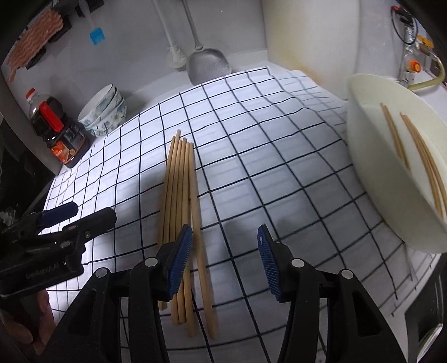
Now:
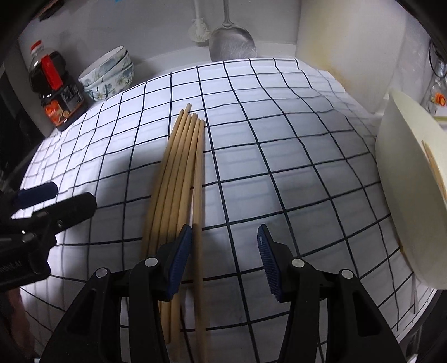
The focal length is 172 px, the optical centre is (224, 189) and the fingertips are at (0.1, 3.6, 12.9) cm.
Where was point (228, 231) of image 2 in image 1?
[220, 227]
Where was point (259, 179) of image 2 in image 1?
[240, 183]
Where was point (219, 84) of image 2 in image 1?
[201, 106]
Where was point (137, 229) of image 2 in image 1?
[152, 237]
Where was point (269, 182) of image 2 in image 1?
[249, 184]
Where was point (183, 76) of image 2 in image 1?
[169, 104]
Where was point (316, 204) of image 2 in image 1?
[291, 195]
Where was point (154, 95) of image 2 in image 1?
[148, 126]
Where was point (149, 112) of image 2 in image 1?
[147, 142]
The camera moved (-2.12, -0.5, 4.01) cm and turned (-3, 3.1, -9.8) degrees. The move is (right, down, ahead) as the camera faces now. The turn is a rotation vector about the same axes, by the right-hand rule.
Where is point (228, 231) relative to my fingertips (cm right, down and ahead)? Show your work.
Same point in image 1: (220, 227)
Lens distortion: small
Without the rotation = (220, 227) rotated by (3, -3.1, 9.8) degrees = (205, 216)
Disparity in x = 205 - 228 = -23 px
Pixels from centre = 205 - 224 = -19 px
Depth = (focal length × move right - pixels from centre × move ahead) / disparity = (172 × (-2.12) - (-19) × 4.01) / (-23) = (-364.64 - (-76.19)) / (-23) = -288.45 / (-23) = 12.5 cm
Right of the camera = (x - centre x) × depth / focal length = (228 - 224) × 12.5 / 172 = 0.3 cm
Down from the camera = (y - centre y) × depth / focal length = (231 - 189) × 12.5 / 172 = 3.1 cm
From the fingertips = (right, down, depth) - fingertips = (0.3, 3.1, 12.5) - (0.1, 3.6, 12.9) = (0.2, -0.5, -0.4) cm
Is that point where the fingertips would close? yes
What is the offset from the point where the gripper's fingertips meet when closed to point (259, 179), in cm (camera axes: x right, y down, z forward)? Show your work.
Same point in image 1: (240, 183)
Lens distortion: small
Without the rotation = (240, 183) rotated by (3, -3.1, 9.8) degrees = (232, 176)
Disparity in x = 232 - 259 = -27 px
Pixels from centre = 232 - 224 = 8 px
Depth = (focal length × move right - pixels from centre × move ahead) / disparity = (172 × (-2.12) - 8 × 4.01) / (-27) = (-364.64 - 32.08) / (-27) = -396.72 / (-27) = 14.7 cm
Right of the camera = (x - centre x) × depth / focal length = (259 - 224) × 14.7 / 172 = 3.0 cm
Down from the camera = (y - centre y) × depth / focal length = (179 - 189) × 14.7 / 172 = -0.9 cm
From the fingertips = (right, down, depth) - fingertips = (3.0, -0.9, 14.7) - (0.1, 3.6, 12.9) = (2.9, -4.5, 1.8) cm
Is that point where the fingertips would close? no
